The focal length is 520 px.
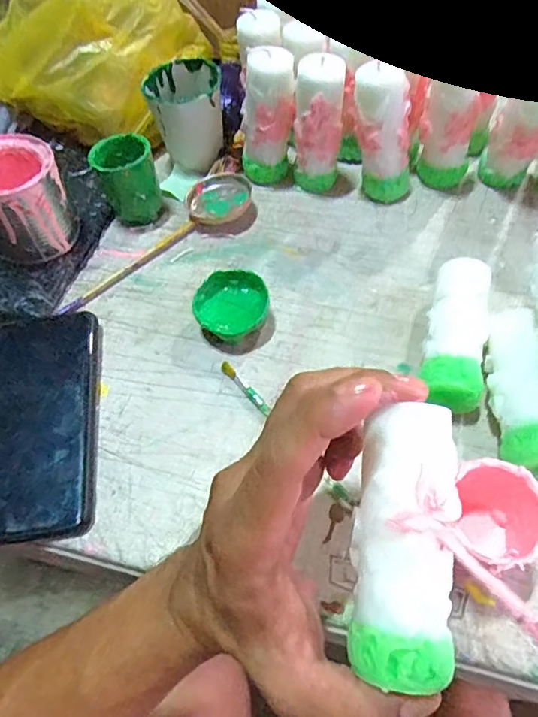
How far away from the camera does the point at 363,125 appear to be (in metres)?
0.410

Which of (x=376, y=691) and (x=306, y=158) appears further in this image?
(x=306, y=158)

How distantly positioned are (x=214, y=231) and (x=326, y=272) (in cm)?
10.6

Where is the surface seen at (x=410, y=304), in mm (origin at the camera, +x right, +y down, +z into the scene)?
(108, -41, 396)

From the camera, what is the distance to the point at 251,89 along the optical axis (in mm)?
411

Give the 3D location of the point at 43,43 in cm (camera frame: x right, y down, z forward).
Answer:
(-19.7, -27.5, 45.1)

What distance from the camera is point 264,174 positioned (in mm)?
480

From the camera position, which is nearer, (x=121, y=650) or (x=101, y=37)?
(x=121, y=650)

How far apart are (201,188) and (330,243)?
0.127m

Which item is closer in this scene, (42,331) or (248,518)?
(248,518)

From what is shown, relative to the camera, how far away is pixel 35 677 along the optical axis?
0.875 feet

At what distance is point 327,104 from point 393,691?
38.2cm

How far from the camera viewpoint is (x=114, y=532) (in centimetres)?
31.4

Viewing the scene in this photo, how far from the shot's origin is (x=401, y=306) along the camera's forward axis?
0.397 metres

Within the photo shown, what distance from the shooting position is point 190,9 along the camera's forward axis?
511 millimetres

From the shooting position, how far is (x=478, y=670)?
10.68 inches

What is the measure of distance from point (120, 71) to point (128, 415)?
31.6 cm

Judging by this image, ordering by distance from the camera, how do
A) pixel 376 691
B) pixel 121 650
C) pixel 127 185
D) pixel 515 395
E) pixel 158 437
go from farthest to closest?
pixel 127 185 > pixel 158 437 > pixel 515 395 > pixel 121 650 > pixel 376 691

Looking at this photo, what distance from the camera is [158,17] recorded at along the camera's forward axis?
46.5 cm

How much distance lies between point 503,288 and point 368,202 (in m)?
0.138

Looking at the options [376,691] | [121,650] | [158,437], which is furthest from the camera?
[158,437]

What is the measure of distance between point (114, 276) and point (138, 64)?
20.1 cm

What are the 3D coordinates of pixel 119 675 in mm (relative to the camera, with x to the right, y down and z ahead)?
(-73, 155, 254)
